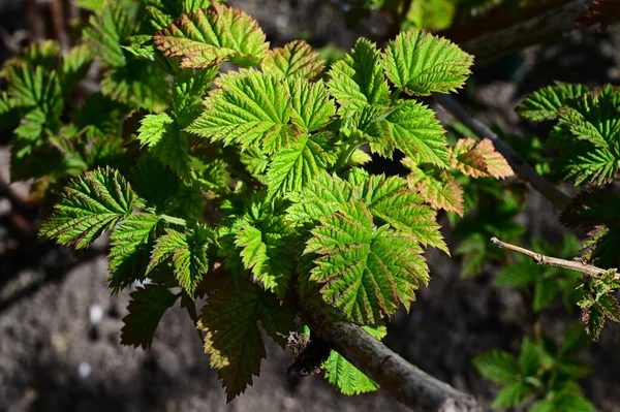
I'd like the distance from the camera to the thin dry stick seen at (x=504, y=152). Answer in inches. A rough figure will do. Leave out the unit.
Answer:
18
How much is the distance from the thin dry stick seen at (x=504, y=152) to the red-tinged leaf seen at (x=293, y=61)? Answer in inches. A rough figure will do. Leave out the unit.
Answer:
5
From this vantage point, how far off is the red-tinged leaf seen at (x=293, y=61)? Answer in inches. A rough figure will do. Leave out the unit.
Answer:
15
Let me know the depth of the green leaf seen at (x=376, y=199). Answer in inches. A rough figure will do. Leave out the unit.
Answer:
14
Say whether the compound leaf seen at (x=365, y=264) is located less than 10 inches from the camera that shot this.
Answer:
nope
